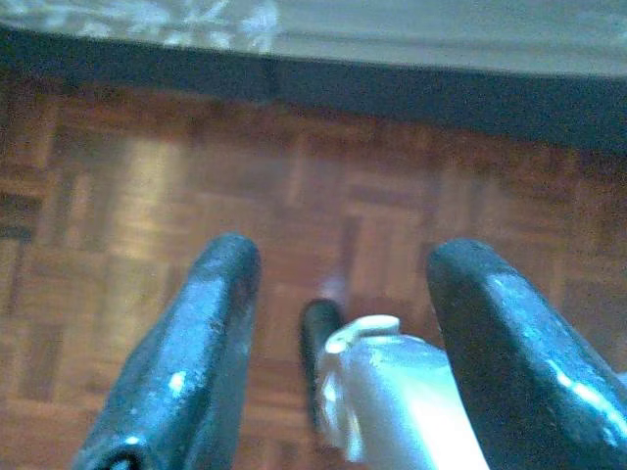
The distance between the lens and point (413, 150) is 26 inches.
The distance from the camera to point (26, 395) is 25 inches.
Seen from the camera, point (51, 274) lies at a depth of 25 inches.
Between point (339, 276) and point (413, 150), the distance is 9 inches.
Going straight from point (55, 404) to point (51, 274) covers 8 inches.
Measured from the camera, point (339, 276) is 25 inches away.
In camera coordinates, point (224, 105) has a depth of 25 inches.
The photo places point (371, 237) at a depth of 26 inches.
